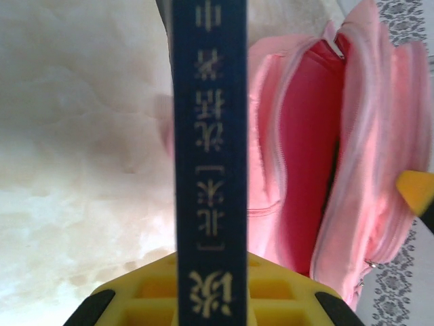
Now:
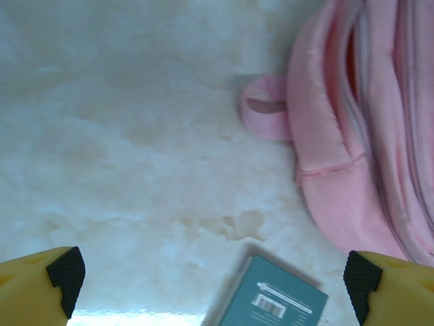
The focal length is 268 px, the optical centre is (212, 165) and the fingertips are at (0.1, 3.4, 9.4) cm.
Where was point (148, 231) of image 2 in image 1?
[19, 305]
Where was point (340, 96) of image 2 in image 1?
[269, 143]
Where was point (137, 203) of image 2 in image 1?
[7, 271]
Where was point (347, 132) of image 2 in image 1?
[270, 180]
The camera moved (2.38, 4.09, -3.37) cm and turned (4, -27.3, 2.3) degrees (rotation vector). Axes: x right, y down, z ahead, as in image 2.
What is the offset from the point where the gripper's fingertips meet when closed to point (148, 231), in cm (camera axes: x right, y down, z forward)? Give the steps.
Same point in image 1: (19, 305)
Lens distortion: small
With the camera's turn undone = (19, 305) rotated by (-4, 27.3, -2.3) degrees = (174, 306)
Shift in y = 306 − 231 = 75 px
Pixels from centre = 306 − 165 = 141 px
Depth = (focal length × move down − pixels from centre × move ahead) / shift = (268 × 4.09 − 141 × (-3.37)) / 75 = (1096.12 − (-475.17)) / 75 = 1571.29 / 75 = 21.0 cm
Right of the camera = (x − centre x) × depth / focal length = (148 − 212) × 21.0 / 268 = -5.0 cm
Down from the camera = (y − centre y) × depth / focal length = (231 − 165) × 21.0 / 268 = 5.2 cm
Offset = (right, down, depth) − fingertips = (-5.0, 5.2, 21.0) − (0.1, 3.4, 9.4) = (-5.1, 1.8, 11.6) cm
Would the fingertips close on that exact spot? no
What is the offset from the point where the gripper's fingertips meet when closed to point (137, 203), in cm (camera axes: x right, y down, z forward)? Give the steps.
Same point in image 1: (7, 271)
Lens distortion: small
With the camera's turn undone = (7, 271) rotated by (-4, 27.3, -2.3) degrees = (165, 275)
Shift in y = 275 − 203 = 72 px
Pixels from centre = 275 − 165 = 110 px
Depth = (focal length × move down − pixels from centre × move ahead) / shift = (268 × 4.09 − 110 × (-3.37)) / 72 = (1096.12 − (-370.7)) / 72 = 1466.82 / 72 = 20.4 cm
Right of the camera = (x − centre x) × depth / focal length = (137 − 212) × 20.4 / 268 = -5.7 cm
Down from the camera = (y − centre y) × depth / focal length = (203 − 165) × 20.4 / 268 = 2.9 cm
Offset = (right, down, depth) − fingertips = (-5.7, 2.9, 20.4) − (0.1, 3.4, 9.4) = (-5.8, -0.5, 11.0) cm
Would the fingertips close on that exact spot? no
